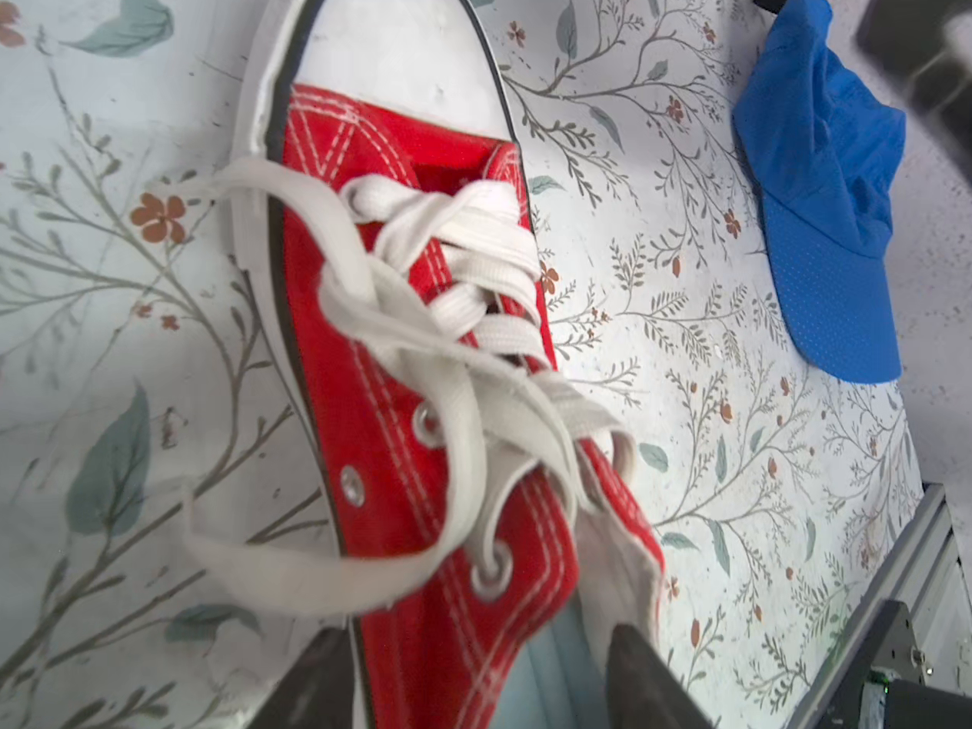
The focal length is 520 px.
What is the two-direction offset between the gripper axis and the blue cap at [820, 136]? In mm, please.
Right by 211 millimeters, then up by 59 millimeters

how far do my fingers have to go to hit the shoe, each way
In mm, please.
Left by 23 millimeters, then up by 59 millimeters, then forward by 48 millimeters

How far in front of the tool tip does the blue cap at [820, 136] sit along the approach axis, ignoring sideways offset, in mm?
About 291 millimeters

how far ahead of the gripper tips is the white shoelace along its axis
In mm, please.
About 19 millimeters

